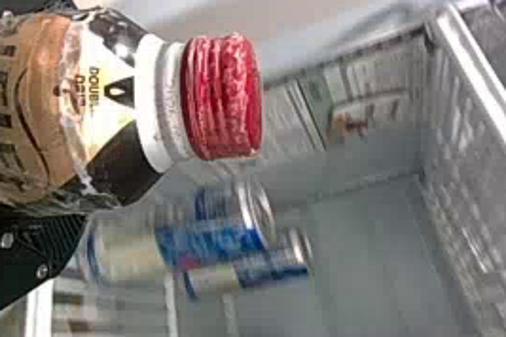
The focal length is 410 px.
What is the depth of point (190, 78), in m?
0.112
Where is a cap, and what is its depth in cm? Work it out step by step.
Position in the image: (222, 95)
Opposite edges: (220, 38), (220, 158)
Size in the image = 158 - 38 = 120 px
Real size ≈ 3.4 cm
Distance from the camera = focal length × real size / size in the image = 410 × 3.4 / 120 = 11.6 cm
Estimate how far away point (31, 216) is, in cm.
13.4
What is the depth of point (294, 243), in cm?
39.0
